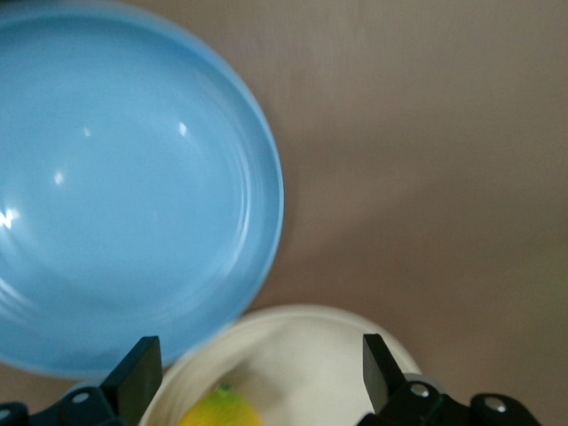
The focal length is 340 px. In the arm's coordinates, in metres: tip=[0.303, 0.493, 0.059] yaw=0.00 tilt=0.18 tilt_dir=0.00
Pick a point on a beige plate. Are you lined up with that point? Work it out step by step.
Beige plate: at (329, 354)
Spot straight below the gripper: (254, 304)
Offset right in the picture: about 0.052 m
Offset up in the picture: about -0.045 m
Picture right, in the arm's axes = (cos(yaw), sin(yaw)) = (cos(0.00), sin(0.00)) = (1.000, 0.000)
Picture up, in the arm's axes = (-sin(yaw), cos(yaw)) = (0.000, 1.000)
Move = offset right * picture right + offset up * picture up = 0.052 * (1.000, 0.000) + (-0.045) * (0.000, 1.000) = (0.052, -0.045) m
New position = tip + move = (0.303, 0.493) + (0.052, -0.045) = (0.355, 0.448) m
Distance to move = sqrt(0.052^2 + (-0.045)^2) = 0.069 m
Lined up (within 0.02 m)? 0.069 >= 0.02, so no
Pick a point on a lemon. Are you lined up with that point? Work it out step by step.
Lemon: at (217, 409)
Spot straight below the gripper: (254, 304)
Offset right in the picture: about -0.024 m
Offset up in the picture: about -0.059 m
Picture right, in the arm's axes = (cos(yaw), sin(yaw)) = (cos(0.00), sin(0.00)) = (1.000, 0.000)
Picture up, in the arm's axes = (-sin(yaw), cos(yaw)) = (0.000, 1.000)
Move = offset right * picture right + offset up * picture up = -0.024 * (1.000, 0.000) + (-0.059) * (0.000, 1.000) = (-0.024, -0.059) m
New position = tip + move = (0.303, 0.493) + (-0.024, -0.059) = (0.279, 0.434) m
Distance to move = sqrt((-0.024)^2 + (-0.059)^2) = 0.064 m
Lined up (within 0.02 m)? 0.064 >= 0.02, so no
